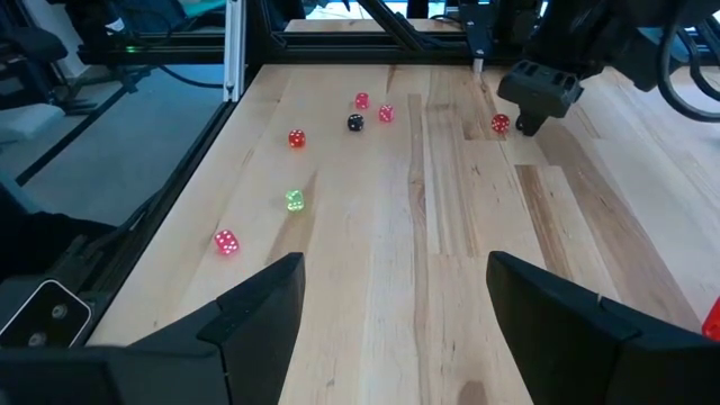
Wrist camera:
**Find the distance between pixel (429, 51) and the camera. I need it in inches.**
19.9

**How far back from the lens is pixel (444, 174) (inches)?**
13.6

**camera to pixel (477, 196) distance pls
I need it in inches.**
12.8

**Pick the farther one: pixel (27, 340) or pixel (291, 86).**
pixel (291, 86)

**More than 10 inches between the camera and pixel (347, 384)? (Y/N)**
N.

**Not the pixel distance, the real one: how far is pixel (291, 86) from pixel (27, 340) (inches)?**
14.7

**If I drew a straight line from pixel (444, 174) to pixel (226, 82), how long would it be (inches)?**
12.0

